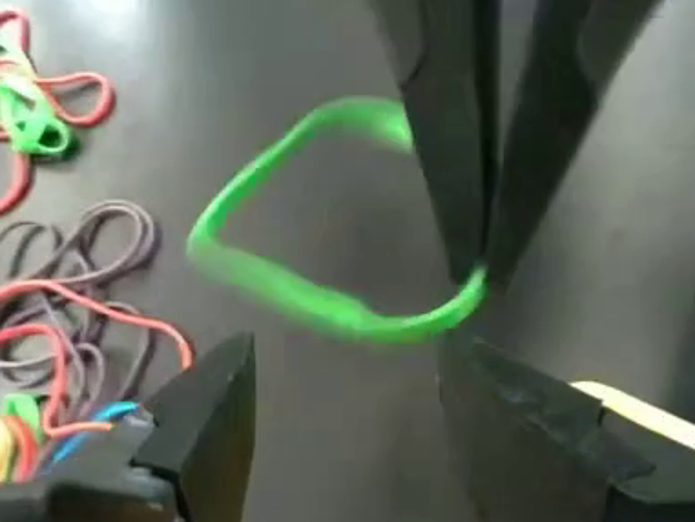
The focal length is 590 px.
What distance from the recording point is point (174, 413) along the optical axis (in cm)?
7.2

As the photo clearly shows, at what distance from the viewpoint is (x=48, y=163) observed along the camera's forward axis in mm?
251

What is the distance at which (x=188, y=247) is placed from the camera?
0.726ft

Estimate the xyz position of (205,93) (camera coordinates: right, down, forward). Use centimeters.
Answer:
(-6.0, -7.0, 24.3)

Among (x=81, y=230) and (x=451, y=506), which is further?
(x=81, y=230)

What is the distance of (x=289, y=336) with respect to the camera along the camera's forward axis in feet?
0.662

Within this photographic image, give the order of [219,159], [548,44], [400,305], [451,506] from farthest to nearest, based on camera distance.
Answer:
[219,159], [400,305], [451,506], [548,44]

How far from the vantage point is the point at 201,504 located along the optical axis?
67 millimetres

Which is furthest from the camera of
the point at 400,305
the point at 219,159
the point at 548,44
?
the point at 219,159

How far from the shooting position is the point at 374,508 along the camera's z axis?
179 mm

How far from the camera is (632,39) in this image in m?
0.077

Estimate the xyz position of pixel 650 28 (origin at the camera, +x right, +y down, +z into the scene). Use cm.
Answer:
(10.0, -7.8, 20.9)

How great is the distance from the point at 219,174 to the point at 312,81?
5.2cm

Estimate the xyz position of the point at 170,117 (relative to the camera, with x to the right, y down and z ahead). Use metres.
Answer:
(-0.075, -0.060, 0.243)

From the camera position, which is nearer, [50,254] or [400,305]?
[400,305]

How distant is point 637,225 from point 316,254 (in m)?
0.101

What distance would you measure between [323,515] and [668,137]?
0.159 m

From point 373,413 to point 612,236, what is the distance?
91 mm

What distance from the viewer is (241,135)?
0.762ft

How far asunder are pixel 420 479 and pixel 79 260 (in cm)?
15.3

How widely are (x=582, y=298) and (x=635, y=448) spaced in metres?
0.126

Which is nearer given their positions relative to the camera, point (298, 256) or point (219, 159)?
point (298, 256)

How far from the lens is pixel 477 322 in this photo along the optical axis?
19.1cm
